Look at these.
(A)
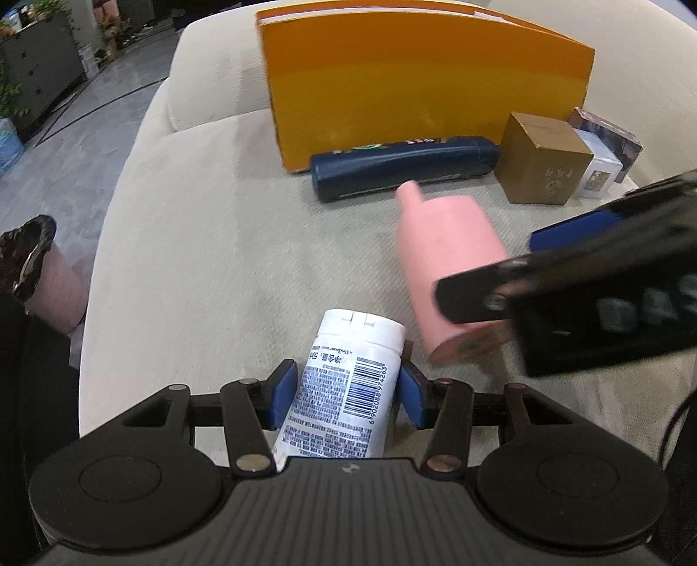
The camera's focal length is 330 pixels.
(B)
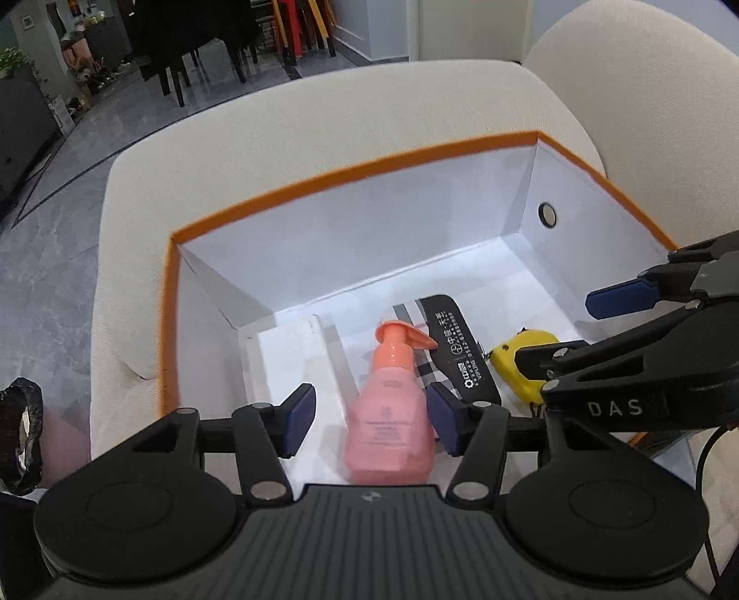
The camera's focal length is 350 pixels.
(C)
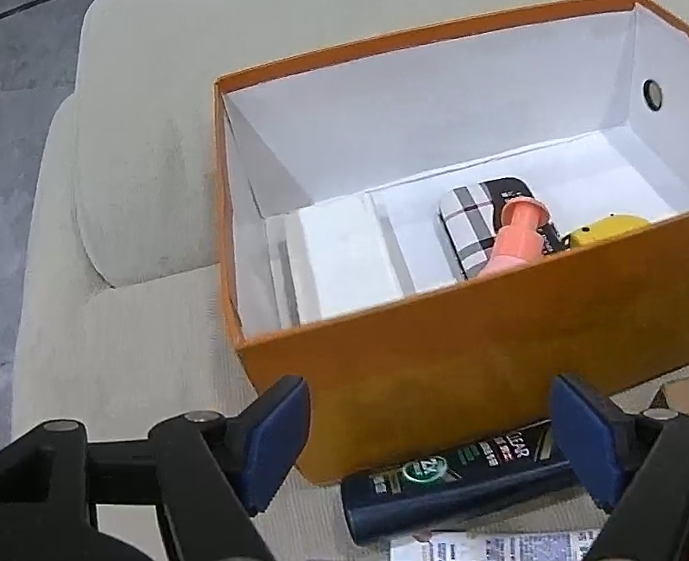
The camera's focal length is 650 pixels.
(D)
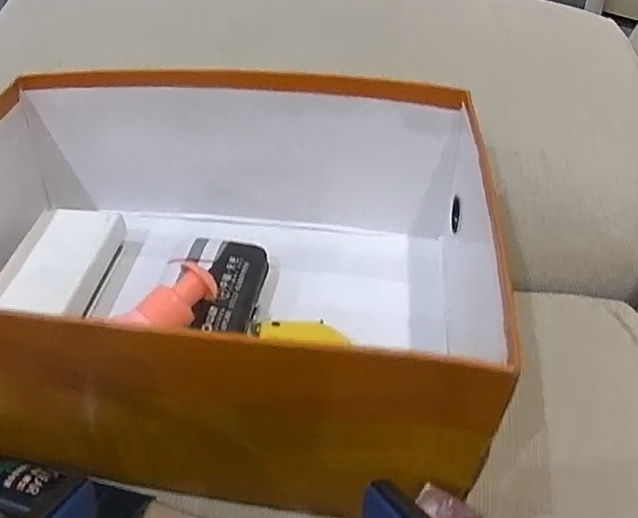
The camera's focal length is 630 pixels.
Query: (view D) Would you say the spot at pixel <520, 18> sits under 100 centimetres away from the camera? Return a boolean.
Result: True
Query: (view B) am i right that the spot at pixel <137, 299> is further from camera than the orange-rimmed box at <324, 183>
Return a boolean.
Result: True
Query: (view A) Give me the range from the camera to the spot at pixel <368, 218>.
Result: Approximately 19.0 centimetres
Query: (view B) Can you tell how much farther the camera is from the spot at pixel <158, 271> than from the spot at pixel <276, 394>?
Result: Approximately 5.1 centimetres
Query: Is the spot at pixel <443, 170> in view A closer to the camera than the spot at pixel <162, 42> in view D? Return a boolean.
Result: True
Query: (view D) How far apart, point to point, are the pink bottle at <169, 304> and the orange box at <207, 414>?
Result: Approximately 8.2 centimetres
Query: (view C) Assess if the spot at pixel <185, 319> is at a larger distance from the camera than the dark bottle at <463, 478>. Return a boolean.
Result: True
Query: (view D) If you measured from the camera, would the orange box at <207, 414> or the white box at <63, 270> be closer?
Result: The orange box
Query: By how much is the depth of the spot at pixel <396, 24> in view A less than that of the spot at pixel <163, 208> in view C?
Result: 29.0 centimetres
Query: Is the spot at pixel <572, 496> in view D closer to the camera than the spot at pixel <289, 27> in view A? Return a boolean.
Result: False
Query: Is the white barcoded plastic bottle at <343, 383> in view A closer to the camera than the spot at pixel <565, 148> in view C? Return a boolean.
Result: True
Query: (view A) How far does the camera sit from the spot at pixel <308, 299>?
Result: Approximately 16.4 centimetres
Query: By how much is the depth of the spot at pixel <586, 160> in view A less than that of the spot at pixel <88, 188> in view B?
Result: 98.5 centimetres
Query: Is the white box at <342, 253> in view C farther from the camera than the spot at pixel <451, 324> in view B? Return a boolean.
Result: True
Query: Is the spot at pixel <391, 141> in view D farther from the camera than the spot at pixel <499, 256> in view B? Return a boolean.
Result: True
